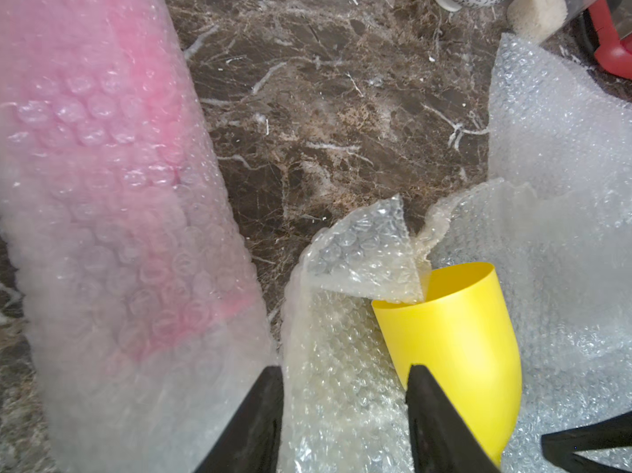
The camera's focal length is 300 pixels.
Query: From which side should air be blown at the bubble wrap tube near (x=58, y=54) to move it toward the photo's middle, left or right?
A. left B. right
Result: A
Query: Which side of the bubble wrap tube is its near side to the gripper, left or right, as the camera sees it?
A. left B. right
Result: B
